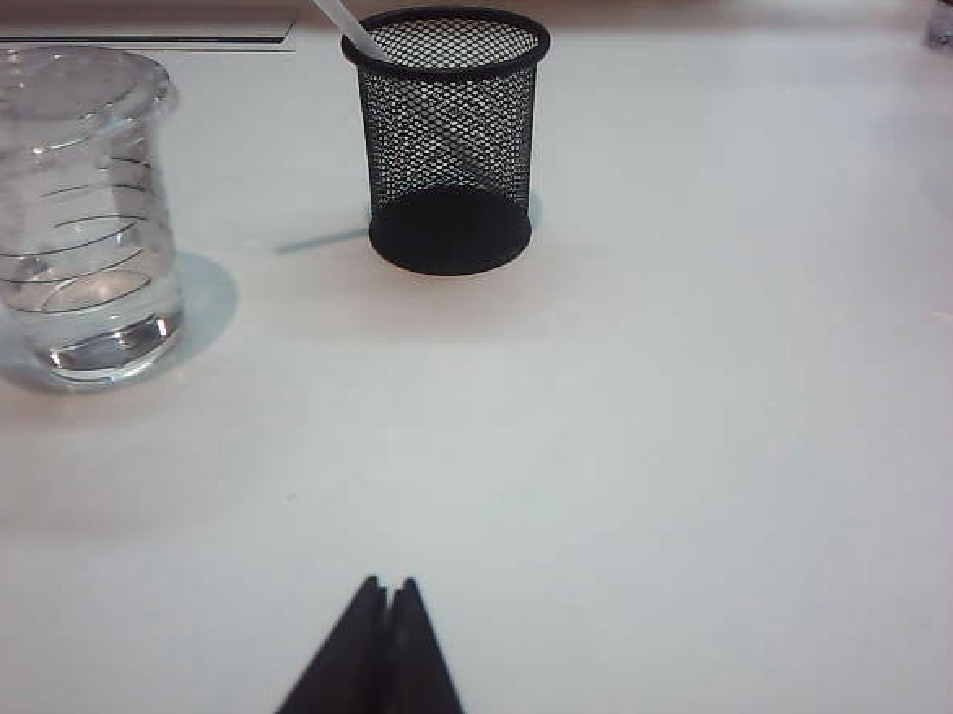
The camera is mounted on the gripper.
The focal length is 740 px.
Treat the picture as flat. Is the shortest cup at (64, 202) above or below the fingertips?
above
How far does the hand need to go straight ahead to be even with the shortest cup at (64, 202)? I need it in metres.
0.163
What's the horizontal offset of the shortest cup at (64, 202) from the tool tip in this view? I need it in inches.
left: 4.9
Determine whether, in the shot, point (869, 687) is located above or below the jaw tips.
below
